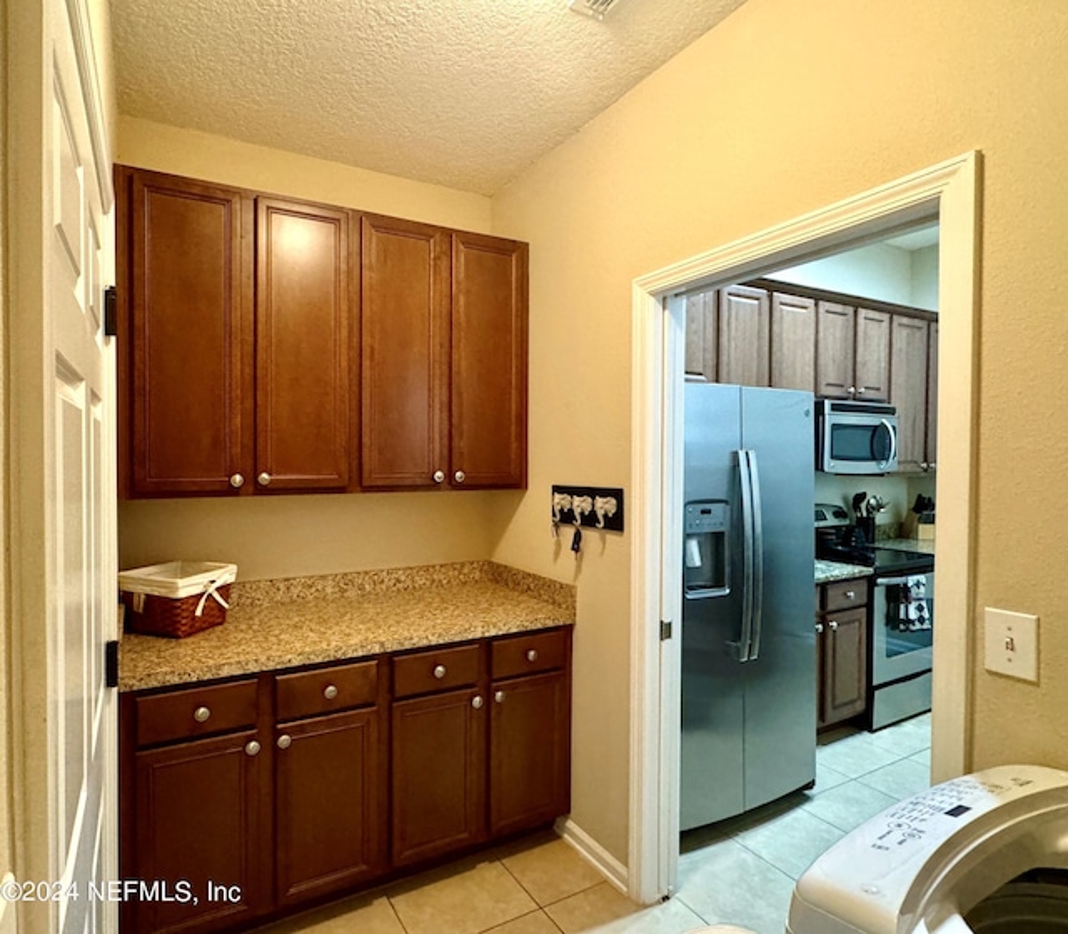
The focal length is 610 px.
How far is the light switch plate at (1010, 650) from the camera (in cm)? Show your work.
Opposite edges: (1011, 610), (1011, 678)
True span ≈ 12.7 cm
Apparent span = 678 - 610 = 68 px
Depth = focal length · true span / apparent span = 610 · 12.7 / 68 = 113.9 cm
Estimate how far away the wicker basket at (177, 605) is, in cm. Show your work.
Opposite edges: (118, 580), (236, 580)
True span ≈ 38.5 cm
Apparent span = 236 - 118 = 118 px
Depth = focal length · true span / apparent span = 610 · 38.5 / 118 = 199.0 cm
